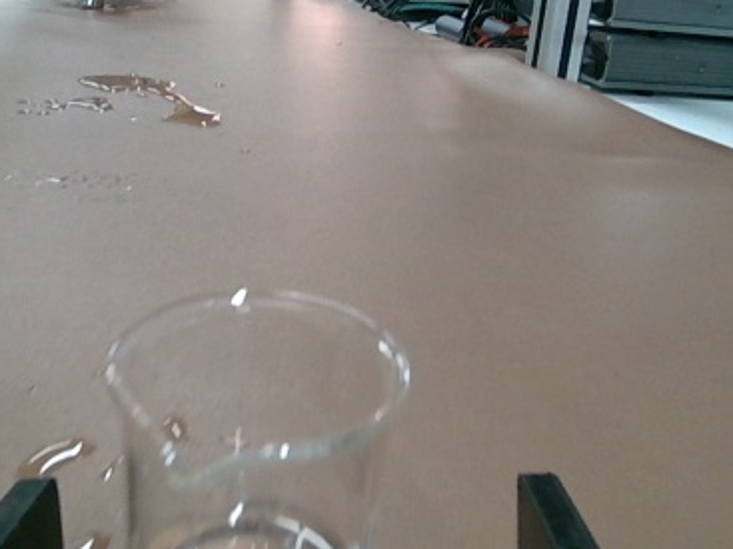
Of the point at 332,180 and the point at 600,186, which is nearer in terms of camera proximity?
the point at 332,180

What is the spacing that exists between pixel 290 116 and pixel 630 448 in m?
0.375

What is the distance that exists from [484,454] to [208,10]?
39.21 inches

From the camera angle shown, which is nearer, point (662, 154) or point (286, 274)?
point (286, 274)

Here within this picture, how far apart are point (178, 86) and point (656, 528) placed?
50.3cm

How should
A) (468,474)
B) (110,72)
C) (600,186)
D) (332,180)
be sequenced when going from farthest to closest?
(110,72)
(600,186)
(332,180)
(468,474)

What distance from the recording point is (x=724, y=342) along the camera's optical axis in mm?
290

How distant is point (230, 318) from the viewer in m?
0.270

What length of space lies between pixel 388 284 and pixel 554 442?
0.336 ft

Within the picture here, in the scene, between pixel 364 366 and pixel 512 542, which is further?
pixel 364 366

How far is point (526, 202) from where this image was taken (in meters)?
0.415

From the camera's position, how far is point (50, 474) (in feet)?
0.628

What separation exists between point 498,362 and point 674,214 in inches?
8.11

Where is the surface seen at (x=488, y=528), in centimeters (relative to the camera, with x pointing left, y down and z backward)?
(-2.9, 6.0, -19.2)

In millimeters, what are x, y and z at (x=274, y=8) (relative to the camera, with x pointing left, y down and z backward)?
(144, -418, -1178)

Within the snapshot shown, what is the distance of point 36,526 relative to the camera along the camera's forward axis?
0.457 feet

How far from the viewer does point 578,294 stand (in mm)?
316

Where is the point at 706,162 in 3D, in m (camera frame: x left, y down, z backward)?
(-0.231, -0.077, -0.526)

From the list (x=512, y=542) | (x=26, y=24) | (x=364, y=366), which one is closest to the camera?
(x=512, y=542)

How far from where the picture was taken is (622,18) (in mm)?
784

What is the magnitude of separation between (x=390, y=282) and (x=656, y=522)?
13.8 cm

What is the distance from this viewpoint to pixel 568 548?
4.94 inches

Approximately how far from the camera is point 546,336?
11.07 inches
